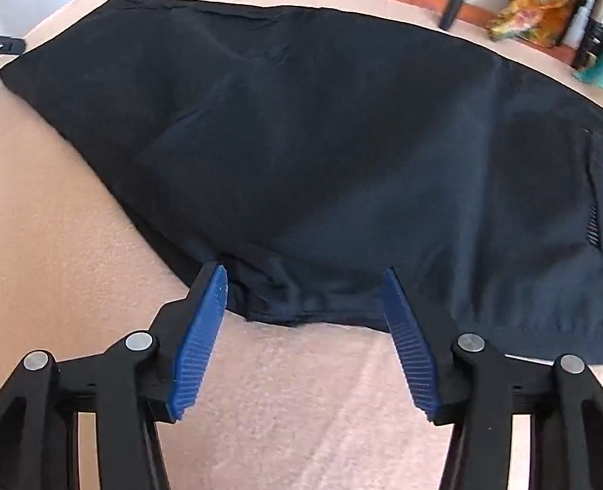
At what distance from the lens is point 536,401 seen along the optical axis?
0.218 feet

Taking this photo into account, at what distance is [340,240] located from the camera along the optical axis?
0.591ft

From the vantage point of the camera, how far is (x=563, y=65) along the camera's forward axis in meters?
0.299

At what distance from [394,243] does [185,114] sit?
16.0 centimetres

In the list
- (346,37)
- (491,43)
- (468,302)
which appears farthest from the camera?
(491,43)

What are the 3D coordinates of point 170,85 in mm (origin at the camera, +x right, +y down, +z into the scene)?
(-101, -118, 248)

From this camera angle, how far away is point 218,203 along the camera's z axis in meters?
0.191

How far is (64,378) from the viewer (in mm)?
70

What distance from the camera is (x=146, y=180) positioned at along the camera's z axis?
20.0 centimetres

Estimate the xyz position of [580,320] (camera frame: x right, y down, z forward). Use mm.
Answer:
(155, 50, 160)

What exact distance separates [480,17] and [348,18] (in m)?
0.200

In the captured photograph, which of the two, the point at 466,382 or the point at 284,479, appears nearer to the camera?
the point at 466,382

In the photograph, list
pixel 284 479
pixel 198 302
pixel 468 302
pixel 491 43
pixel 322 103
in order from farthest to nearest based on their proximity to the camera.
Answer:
pixel 491 43, pixel 322 103, pixel 468 302, pixel 284 479, pixel 198 302

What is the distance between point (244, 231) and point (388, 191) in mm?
80

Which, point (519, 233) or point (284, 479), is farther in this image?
point (519, 233)

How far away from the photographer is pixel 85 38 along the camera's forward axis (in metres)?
0.310

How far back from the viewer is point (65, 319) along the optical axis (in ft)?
0.557

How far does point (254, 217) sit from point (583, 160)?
244 mm

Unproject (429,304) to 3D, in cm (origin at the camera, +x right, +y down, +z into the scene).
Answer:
(3.5, 1.7, 9.5)

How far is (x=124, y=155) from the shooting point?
21.2 cm

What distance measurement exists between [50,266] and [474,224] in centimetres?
24.8

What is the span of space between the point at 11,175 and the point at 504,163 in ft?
1.189
